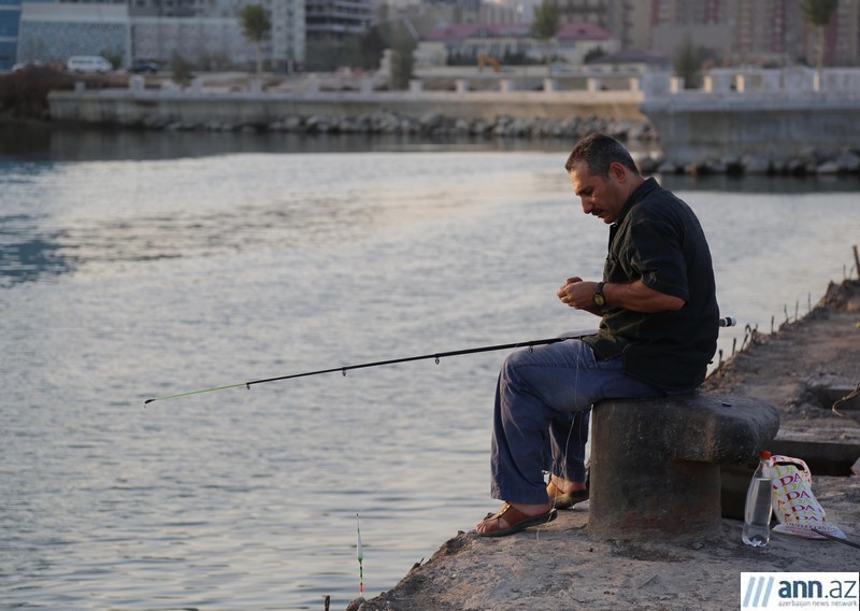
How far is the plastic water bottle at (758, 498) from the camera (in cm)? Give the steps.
Edges: (764, 450), (753, 547)
Real span ≈ 36.7 cm
Apparent span = √((764 − 753)² + (547 − 450)²) = 98 px
Focal length ≈ 1590 px
Depth = focal length × real span ÷ apparent span = 1590 × 36.7 ÷ 98 = 595.4 cm
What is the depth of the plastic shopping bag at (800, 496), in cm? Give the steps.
Edges: (802, 460), (802, 537)
Real span ≈ 29.6 cm
Apparent span = 537 − 460 = 77 px
Depth = focal length × real span ÷ apparent span = 1590 × 29.6 ÷ 77 = 611.2 cm
